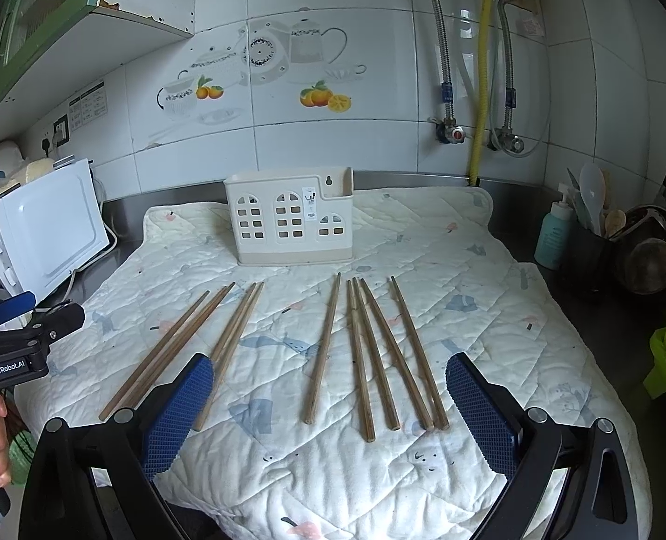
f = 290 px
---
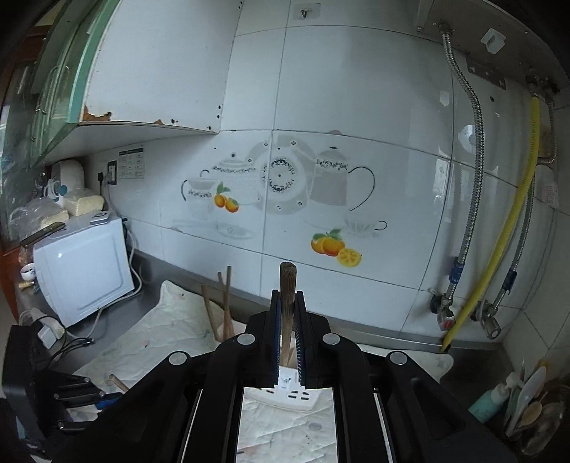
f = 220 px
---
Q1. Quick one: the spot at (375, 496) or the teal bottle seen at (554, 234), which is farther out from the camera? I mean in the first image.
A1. the teal bottle seen at (554, 234)

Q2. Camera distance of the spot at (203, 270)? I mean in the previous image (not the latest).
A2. 0.448 m

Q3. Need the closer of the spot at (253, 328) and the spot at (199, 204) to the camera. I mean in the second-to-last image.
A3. the spot at (253, 328)

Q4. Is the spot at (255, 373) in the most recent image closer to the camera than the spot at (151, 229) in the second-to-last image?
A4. yes

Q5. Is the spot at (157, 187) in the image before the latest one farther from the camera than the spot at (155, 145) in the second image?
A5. yes

